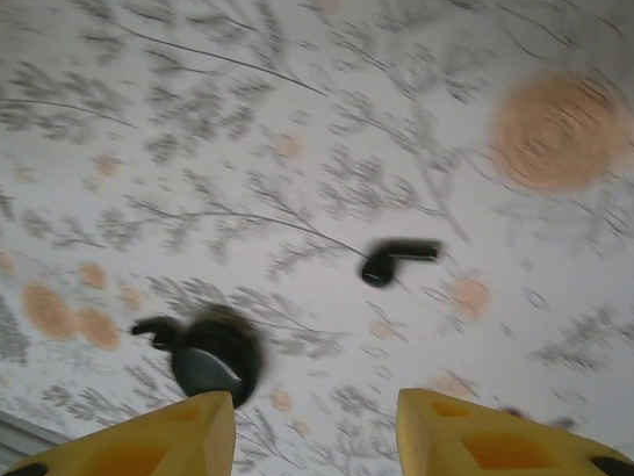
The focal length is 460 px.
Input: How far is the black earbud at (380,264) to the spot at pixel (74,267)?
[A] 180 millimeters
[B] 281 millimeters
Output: A
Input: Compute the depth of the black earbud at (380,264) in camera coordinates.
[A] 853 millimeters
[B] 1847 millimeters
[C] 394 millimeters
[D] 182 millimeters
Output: D
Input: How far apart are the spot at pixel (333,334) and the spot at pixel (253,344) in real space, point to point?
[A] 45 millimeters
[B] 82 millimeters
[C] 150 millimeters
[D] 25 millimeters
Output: A
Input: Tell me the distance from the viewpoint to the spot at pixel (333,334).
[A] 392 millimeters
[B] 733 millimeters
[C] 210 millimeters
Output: C
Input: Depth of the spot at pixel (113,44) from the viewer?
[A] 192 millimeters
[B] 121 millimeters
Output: A
